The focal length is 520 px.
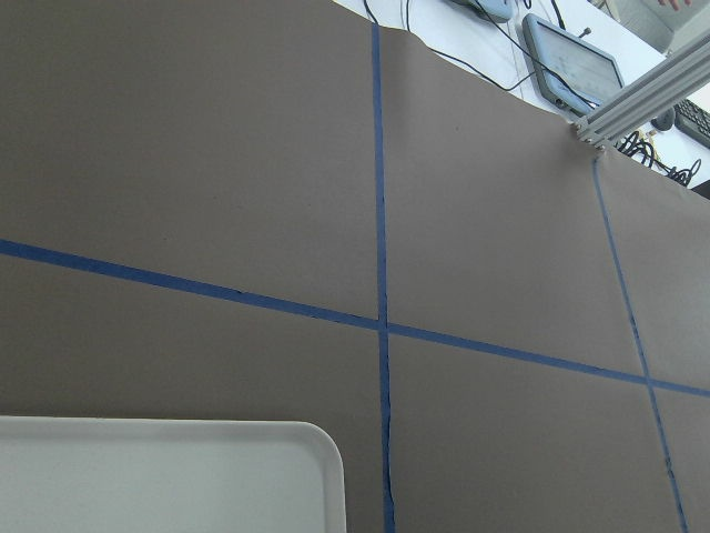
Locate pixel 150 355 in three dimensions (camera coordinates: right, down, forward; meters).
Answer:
(-0.140, 0.059, 0.351)

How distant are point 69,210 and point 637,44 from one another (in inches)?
61.92

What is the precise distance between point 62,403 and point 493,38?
0.98 metres

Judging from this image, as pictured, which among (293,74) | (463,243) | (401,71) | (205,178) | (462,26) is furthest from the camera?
(462,26)

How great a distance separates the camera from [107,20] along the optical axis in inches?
17.20

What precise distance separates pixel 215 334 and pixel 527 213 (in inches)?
17.18

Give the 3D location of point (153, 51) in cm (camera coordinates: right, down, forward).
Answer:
(-17.6, -19.0, 45.0)

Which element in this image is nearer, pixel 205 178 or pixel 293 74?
pixel 205 178

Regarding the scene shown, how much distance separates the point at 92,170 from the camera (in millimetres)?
381

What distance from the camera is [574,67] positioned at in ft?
3.57

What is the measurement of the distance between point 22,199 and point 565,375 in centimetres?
53.3

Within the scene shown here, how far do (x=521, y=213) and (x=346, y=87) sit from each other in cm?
26.6

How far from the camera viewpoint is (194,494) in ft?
1.08

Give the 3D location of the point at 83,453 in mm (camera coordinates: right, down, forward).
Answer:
(-163, 110, 308)

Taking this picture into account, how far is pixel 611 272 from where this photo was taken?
70.3 cm

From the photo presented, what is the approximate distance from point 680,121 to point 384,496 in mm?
1378

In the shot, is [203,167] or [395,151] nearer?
[203,167]

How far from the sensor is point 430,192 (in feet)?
1.87

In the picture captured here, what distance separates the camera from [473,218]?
59.2 cm

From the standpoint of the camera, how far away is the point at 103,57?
0.42 metres

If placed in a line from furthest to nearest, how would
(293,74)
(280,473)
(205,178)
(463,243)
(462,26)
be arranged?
(462,26) → (463,243) → (293,74) → (205,178) → (280,473)

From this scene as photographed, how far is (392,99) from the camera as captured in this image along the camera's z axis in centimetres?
59.7

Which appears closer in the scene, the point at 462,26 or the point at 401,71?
the point at 401,71
